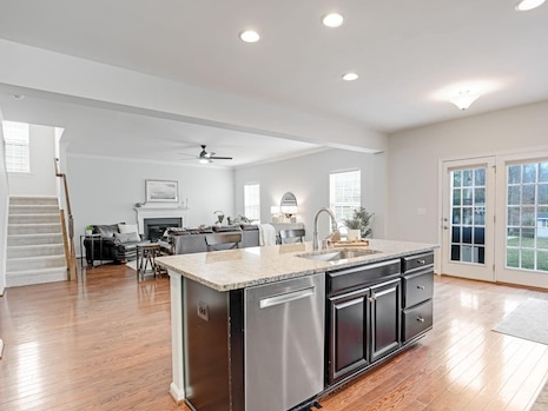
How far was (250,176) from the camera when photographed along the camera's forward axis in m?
10.6

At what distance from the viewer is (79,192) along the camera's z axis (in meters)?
8.48

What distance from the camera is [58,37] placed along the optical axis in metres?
2.73

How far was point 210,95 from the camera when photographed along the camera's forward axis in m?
3.93

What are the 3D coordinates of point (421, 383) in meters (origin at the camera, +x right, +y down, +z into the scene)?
(1.03, 1.25, 2.29)

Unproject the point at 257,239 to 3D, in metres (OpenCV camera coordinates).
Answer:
(-0.32, 0.67, 6.47)

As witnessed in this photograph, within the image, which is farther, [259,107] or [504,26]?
[259,107]

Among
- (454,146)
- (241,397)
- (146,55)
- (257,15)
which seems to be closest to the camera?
(241,397)

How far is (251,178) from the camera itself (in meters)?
10.5

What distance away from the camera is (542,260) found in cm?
464

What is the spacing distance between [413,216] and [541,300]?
2.28m

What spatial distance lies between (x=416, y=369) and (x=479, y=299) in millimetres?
2313

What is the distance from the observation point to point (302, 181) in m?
8.75

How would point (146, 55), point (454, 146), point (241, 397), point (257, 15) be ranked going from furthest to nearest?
point (454, 146) > point (146, 55) > point (257, 15) > point (241, 397)

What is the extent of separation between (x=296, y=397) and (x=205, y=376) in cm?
54

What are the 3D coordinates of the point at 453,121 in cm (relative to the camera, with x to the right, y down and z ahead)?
(287, -133, 544)

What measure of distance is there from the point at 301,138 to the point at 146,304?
3.12 m

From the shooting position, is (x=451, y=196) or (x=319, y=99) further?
(x=451, y=196)

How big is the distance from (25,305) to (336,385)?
161 inches

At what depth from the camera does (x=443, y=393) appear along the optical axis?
2.15 metres

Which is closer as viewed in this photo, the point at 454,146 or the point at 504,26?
the point at 504,26

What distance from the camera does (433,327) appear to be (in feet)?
10.8

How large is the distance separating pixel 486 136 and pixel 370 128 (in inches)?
68.7
